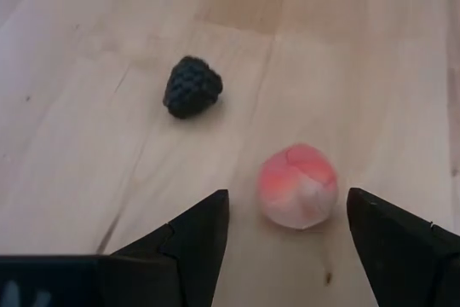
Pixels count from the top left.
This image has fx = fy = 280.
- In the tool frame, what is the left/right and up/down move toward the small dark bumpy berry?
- 1.4 inches to the left, then 1.8 inches up
